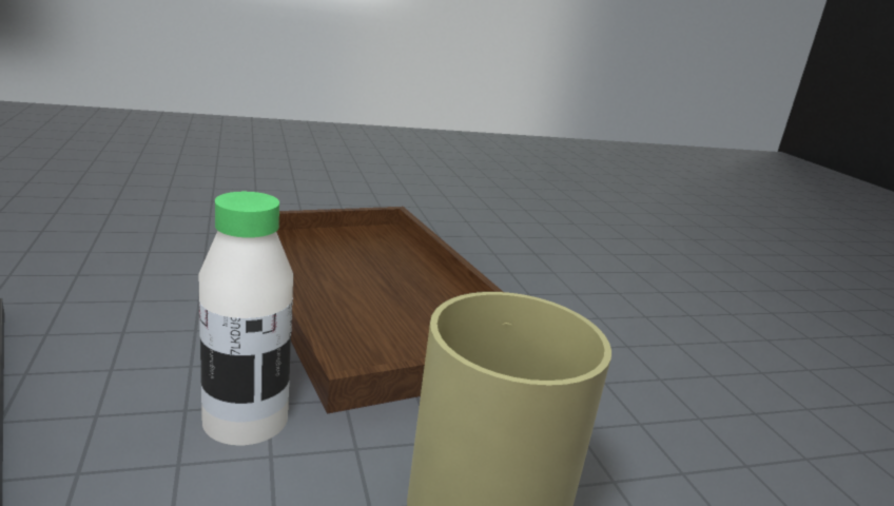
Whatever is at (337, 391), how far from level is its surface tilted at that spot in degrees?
90 degrees
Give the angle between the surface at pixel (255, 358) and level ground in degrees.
90 degrees
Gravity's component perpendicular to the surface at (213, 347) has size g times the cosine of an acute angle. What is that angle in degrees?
90 degrees
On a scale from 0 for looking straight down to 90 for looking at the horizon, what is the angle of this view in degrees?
68 degrees
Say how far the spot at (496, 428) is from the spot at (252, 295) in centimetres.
13 centimetres
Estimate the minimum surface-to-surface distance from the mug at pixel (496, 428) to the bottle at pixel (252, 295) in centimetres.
8 centimetres
